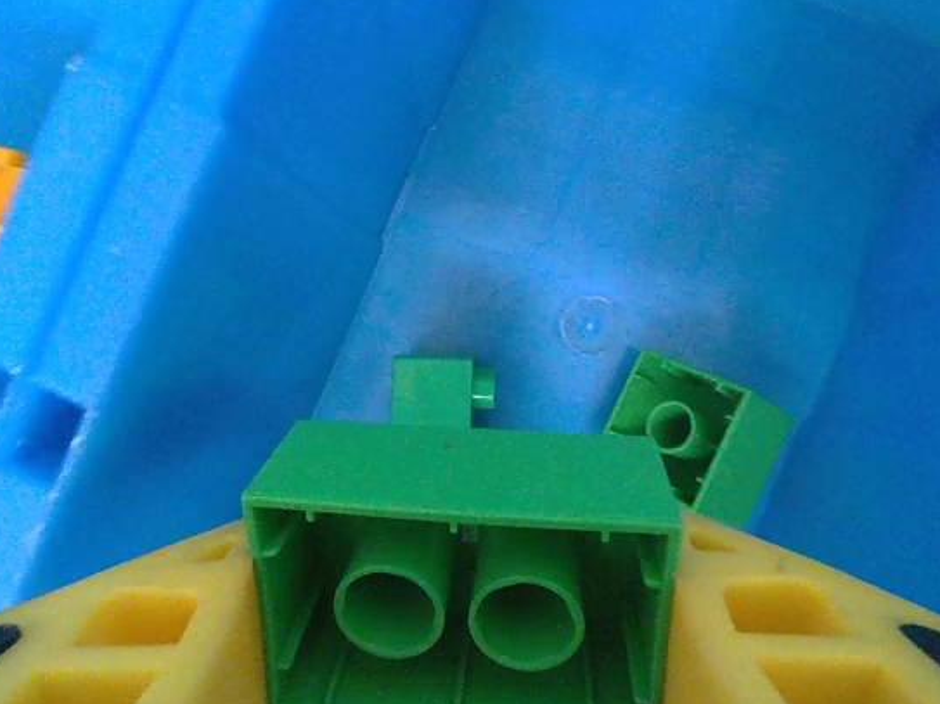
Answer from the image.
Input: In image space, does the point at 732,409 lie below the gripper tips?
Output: no
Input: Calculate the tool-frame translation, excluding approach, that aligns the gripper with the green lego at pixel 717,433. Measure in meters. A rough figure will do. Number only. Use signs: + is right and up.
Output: 0.06, -0.03
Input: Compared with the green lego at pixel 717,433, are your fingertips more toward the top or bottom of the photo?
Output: bottom
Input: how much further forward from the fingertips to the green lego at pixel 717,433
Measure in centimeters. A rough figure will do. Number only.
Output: 6
